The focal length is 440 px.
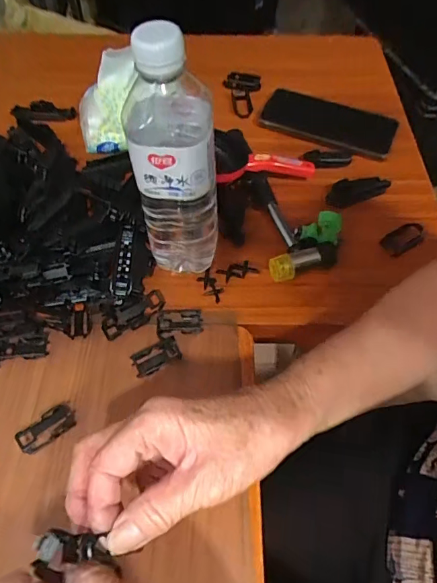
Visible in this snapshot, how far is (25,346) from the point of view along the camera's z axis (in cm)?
37.8

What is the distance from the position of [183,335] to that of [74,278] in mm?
114

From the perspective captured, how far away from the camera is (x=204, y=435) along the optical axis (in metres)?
0.23

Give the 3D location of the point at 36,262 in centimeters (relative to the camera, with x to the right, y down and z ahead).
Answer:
(-16.1, -2.6, 39.2)

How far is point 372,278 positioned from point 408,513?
208 mm

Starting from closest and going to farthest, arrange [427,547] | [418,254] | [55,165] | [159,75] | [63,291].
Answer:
[159,75]
[427,547]
[63,291]
[418,254]
[55,165]

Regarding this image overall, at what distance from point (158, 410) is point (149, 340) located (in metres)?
0.15

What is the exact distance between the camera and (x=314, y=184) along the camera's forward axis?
1.619 ft

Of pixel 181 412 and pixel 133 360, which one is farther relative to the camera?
pixel 133 360

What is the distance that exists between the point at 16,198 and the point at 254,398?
0.33m

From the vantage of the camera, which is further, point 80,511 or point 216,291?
point 216,291

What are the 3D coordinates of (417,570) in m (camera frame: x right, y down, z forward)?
(0.146, 0.205, 0.325)

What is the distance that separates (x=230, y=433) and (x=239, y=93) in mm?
474

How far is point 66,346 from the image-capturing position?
1.245 feet

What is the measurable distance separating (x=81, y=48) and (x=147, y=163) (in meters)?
0.45

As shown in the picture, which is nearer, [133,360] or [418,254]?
[133,360]

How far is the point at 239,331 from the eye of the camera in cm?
39.4

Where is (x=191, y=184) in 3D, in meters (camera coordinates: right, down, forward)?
(-0.020, -0.080, 0.328)

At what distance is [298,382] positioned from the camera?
0.26 m

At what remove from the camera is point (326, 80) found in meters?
0.63

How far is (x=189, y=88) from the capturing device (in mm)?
325

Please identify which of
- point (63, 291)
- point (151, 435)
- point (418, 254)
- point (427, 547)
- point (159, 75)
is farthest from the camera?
point (418, 254)

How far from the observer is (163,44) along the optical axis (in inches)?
10.21
